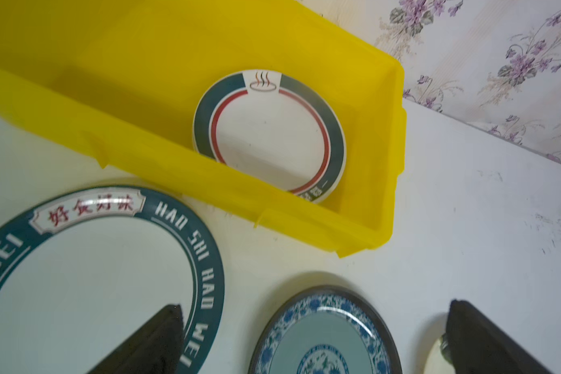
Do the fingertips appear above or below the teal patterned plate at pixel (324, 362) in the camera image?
above
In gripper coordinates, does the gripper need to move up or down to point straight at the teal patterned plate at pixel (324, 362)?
down
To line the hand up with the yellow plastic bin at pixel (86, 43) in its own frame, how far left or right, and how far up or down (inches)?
left by 10.0 and up by 2.5
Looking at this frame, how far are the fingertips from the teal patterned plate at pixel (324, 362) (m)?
0.207
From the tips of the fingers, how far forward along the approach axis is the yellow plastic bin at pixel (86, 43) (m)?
0.268
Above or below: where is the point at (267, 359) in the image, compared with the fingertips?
below
